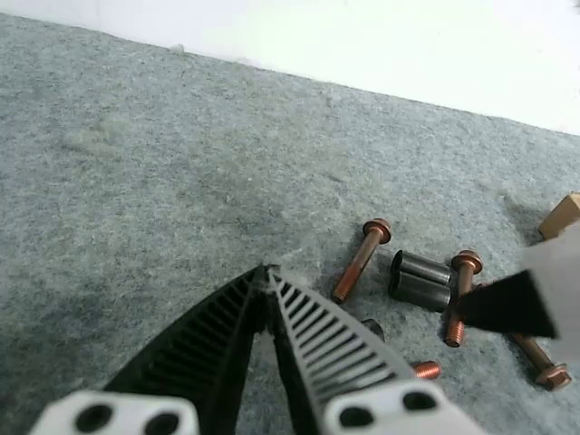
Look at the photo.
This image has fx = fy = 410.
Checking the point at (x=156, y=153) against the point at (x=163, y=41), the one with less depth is the point at (x=156, y=153).
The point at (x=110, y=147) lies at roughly 28.7 centimetres from the camera.
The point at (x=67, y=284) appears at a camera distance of 20.8 centimetres.
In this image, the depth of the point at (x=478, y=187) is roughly 37.5 centimetres.
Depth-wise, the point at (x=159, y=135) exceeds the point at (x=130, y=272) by 8.7 centimetres.
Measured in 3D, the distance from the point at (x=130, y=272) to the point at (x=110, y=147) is 10.9 centimetres.
